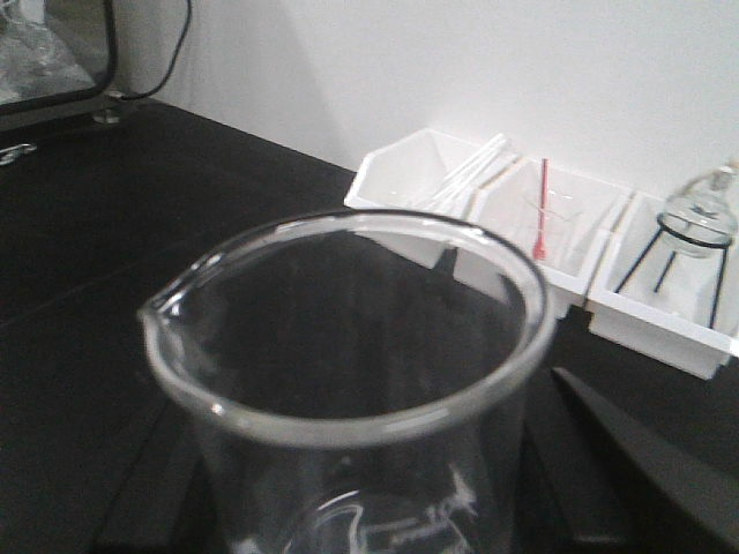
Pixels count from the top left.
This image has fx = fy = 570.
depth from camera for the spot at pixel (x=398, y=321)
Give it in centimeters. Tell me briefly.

Measured from the camera, the spot at pixel (x=398, y=321) is 12.2cm away.

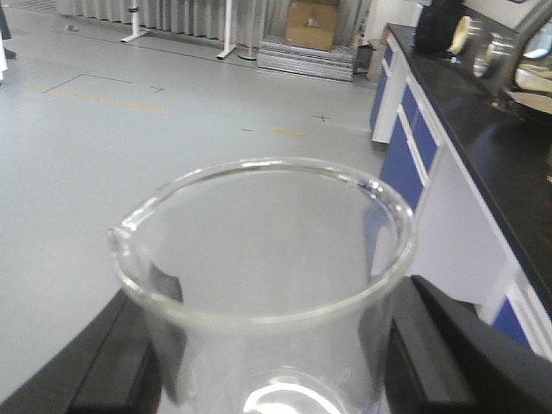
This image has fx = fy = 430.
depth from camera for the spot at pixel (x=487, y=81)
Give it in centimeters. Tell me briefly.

Measured from the camera, the spot at pixel (x=487, y=81) is 146.9cm away.

